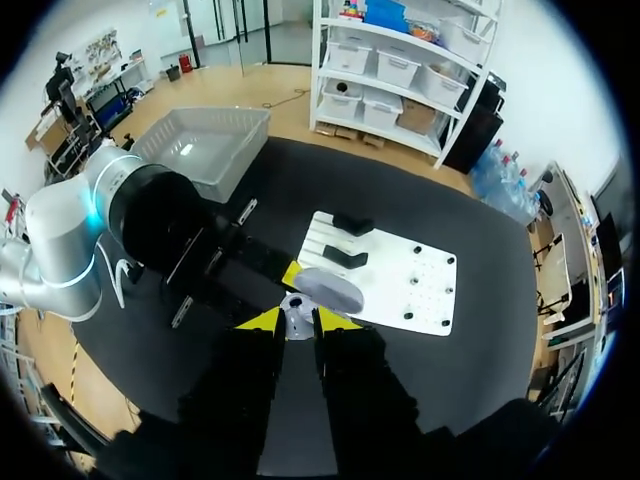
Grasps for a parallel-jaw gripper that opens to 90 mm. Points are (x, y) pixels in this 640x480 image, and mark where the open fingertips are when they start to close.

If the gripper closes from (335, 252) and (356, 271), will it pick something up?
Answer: No

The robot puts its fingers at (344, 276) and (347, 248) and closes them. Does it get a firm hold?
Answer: Yes

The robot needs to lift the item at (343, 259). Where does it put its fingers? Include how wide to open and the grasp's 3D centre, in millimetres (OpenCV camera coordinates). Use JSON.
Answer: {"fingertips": [[338, 273], [345, 249]], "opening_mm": 41, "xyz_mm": [55, 44, 328]}

